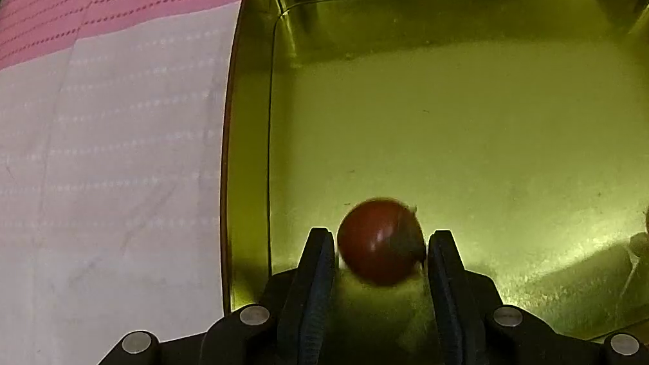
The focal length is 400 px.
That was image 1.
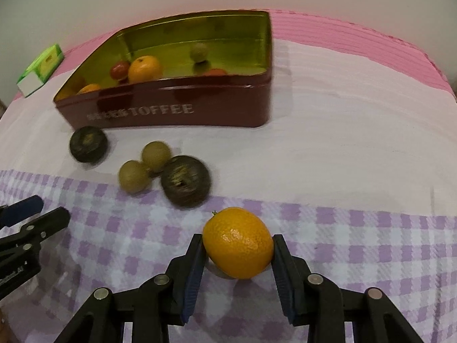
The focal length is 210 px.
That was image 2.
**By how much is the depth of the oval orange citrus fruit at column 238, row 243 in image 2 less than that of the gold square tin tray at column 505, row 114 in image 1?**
68 millimetres

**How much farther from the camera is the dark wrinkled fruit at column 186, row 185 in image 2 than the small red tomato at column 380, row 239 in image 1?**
23 millimetres

